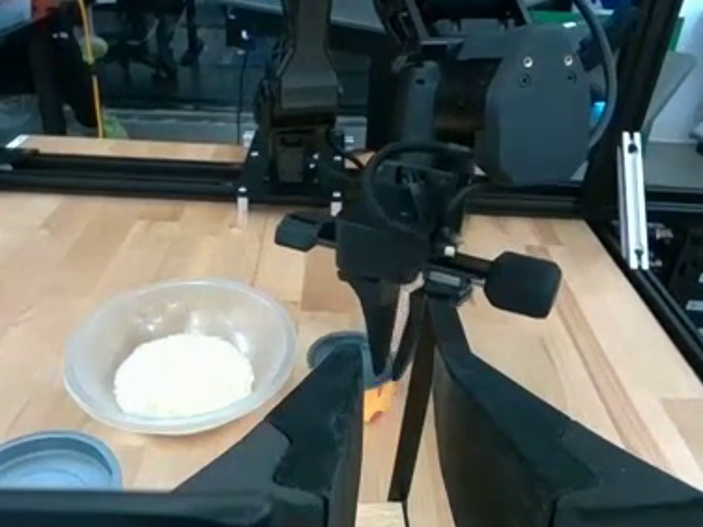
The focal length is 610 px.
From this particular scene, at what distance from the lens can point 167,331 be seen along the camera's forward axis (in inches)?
18.70

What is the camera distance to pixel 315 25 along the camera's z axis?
0.585 metres

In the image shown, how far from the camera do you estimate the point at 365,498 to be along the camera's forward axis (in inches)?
14.84

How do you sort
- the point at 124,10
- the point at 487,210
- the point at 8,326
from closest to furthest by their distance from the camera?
1. the point at 8,326
2. the point at 487,210
3. the point at 124,10

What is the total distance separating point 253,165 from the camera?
73.0 centimetres

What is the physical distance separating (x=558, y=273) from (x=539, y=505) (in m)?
0.310

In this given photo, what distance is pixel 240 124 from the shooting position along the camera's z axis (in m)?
3.082

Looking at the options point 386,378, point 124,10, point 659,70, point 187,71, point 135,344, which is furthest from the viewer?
point 187,71

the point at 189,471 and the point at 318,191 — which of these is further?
the point at 318,191

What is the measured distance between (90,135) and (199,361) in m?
2.238

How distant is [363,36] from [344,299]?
0.558 m

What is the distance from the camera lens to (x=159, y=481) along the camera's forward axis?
0.376 meters

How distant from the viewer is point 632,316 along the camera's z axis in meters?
0.566

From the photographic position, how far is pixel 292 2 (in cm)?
57.3

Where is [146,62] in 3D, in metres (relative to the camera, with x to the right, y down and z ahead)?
(-1.100, -1.079, 3.209)

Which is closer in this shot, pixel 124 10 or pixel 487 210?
pixel 487 210

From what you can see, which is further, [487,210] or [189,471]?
[487,210]

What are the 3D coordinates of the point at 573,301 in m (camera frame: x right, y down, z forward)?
(0.210, 0.036, 0.580)

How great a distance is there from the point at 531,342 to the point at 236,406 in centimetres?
26.0

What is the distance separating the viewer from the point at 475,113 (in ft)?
1.005

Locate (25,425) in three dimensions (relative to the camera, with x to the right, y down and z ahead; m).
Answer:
(-0.222, 0.110, 0.406)

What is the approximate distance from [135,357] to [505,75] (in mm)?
327

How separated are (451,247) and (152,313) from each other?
0.244 m
